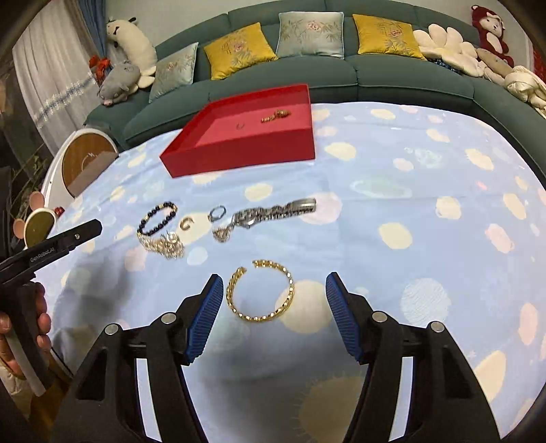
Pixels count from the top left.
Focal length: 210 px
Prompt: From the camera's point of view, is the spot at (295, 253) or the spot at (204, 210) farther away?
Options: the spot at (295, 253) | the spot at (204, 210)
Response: the spot at (204, 210)

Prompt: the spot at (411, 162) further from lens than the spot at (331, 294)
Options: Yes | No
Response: Yes

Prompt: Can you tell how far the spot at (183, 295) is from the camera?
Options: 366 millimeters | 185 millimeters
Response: 185 millimeters

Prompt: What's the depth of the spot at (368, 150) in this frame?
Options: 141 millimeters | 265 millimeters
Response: 265 millimeters

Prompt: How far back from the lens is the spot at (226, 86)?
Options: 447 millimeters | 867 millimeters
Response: 867 millimeters

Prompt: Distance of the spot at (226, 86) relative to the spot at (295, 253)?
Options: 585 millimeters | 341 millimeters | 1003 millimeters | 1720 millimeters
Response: 1003 millimeters

